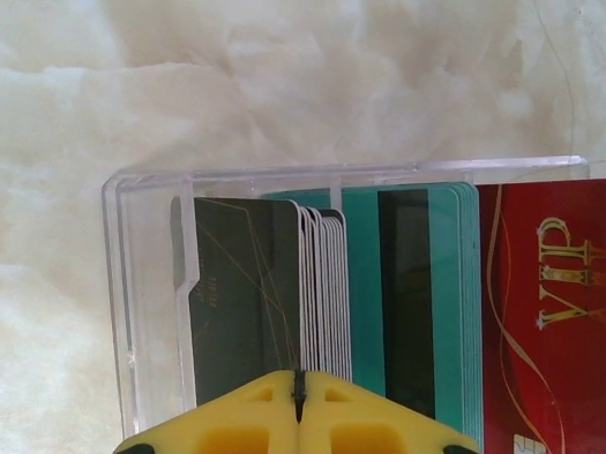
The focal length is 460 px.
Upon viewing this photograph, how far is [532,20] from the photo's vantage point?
190 millimetres

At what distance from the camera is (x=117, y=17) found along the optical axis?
0.132m

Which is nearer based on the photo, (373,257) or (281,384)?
(281,384)

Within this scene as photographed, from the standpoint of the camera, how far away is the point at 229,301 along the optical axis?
11.6 centimetres

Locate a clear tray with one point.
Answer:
(113, 289)

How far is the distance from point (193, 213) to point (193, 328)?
0.117 ft

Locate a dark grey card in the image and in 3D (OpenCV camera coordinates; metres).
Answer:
[240,289], at (-0.015, 0.015, 0.112)

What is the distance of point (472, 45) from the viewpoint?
0.588 ft

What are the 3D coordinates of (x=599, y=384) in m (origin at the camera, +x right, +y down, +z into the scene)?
(0.067, 0.035, 0.102)

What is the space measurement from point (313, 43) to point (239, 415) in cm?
12.5

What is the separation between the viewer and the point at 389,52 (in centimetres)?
16.6

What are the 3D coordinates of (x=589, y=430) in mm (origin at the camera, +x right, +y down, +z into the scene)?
(66, 47, 105)

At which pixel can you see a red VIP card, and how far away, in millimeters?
(569,324), 105 millimeters

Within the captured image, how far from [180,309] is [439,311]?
79 millimetres

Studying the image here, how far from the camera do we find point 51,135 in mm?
127

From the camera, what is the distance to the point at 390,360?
0.368 feet

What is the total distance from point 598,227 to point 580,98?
0.133m

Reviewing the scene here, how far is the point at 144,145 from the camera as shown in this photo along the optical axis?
0.136 m

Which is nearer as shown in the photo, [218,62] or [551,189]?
[551,189]

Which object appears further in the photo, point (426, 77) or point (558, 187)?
point (426, 77)
